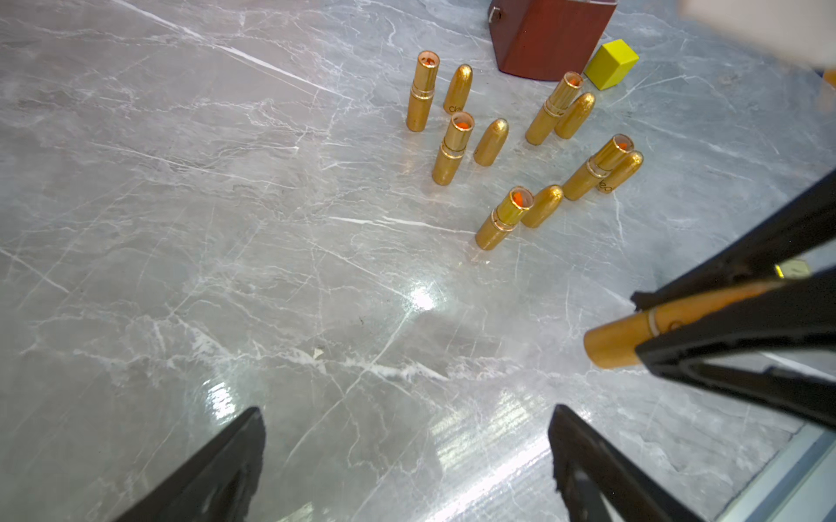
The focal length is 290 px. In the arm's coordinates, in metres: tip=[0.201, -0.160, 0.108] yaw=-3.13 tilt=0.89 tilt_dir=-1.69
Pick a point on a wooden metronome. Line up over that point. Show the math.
Wooden metronome: pixel (544, 33)
Going straight down, the gripper lands at: (385, 407)
Gap right in the picture: about 0.136 m
Gap up in the picture: about 0.294 m
Picture right, in the arm's axes = (cos(yaw), sin(yaw)) = (cos(-3.13), sin(-3.13)) = (-1.000, -0.012)
Picture up, in the arm's axes = (-sin(yaw), cos(yaw)) = (0.012, -1.000)
Move = gap right * picture right + gap up * picture up = 0.136 * (-1.000, -0.012) + 0.294 * (0.012, -1.000) = (-0.132, -0.296) m
Target = tip + move = (0.201, -0.160) + (-0.132, -0.296) = (0.069, -0.456) m
Length of the move = sqrt((-0.132)^2 + (-0.296)^2) = 0.324 m
Lined up before moving (within 0.02 m)? 0.324 >= 0.02, so no
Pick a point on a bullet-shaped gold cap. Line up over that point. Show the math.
Bullet-shaped gold cap: pixel (492, 142)
Going straight down, the gripper lands at: (385, 407)
Gap right in the picture: about 0.079 m
Gap up in the picture: about 0.182 m
Picture right, in the arm's axes = (cos(yaw), sin(yaw)) = (cos(-3.13), sin(-3.13)) = (-1.000, -0.012)
Picture up, in the arm's axes = (-sin(yaw), cos(yaw)) = (0.012, -1.000)
Move = gap right * picture right + gap up * picture up = 0.079 * (-1.000, -0.012) + 0.182 * (0.012, -1.000) = (-0.077, -0.183) m
Target = tip + move = (0.201, -0.160) + (-0.077, -0.183) = (0.124, -0.343) m
Length of the move = sqrt((-0.077)^2 + (-0.183)^2) = 0.199 m
Lined up before moving (within 0.02 m)? 0.199 >= 0.02, so no
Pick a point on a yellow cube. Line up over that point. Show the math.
Yellow cube: pixel (614, 60)
Going straight down, the gripper lands at: (385, 407)
Gap right in the picture: about 0.219 m
Gap up in the picture: about 0.294 m
Picture right, in the arm's axes = (cos(yaw), sin(yaw)) = (cos(-3.13), sin(-3.13)) = (-1.000, -0.012)
Picture up, in the arm's axes = (-sin(yaw), cos(yaw)) = (0.012, -1.000)
Move = gap right * picture right + gap up * picture up = 0.219 * (-1.000, -0.012) + 0.294 * (0.012, -1.000) = (-0.215, -0.297) m
Target = tip + move = (0.201, -0.160) + (-0.215, -0.297) = (-0.014, -0.457) m
Length of the move = sqrt((-0.215)^2 + (-0.297)^2) = 0.367 m
Lined up before moving (within 0.02 m)? 0.367 >= 0.02, so no
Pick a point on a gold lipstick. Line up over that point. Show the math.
Gold lipstick: pixel (422, 91)
Going straight down, the gripper lands at: (385, 407)
Gap right in the picture: about 0.019 m
Gap up in the picture: about 0.208 m
Picture right, in the arm's axes = (cos(yaw), sin(yaw)) = (cos(-3.13), sin(-3.13)) = (-1.000, -0.012)
Picture up, in the arm's axes = (-sin(yaw), cos(yaw)) = (0.012, -1.000)
Move = gap right * picture right + gap up * picture up = 0.019 * (-1.000, -0.012) + 0.208 * (0.012, -1.000) = (-0.017, -0.208) m
Target = tip + move = (0.201, -0.160) + (-0.017, -0.208) = (0.184, -0.368) m
Length of the move = sqrt((-0.017)^2 + (-0.208)^2) = 0.209 m
Lined up before moving (within 0.02 m)? 0.209 >= 0.02, so no
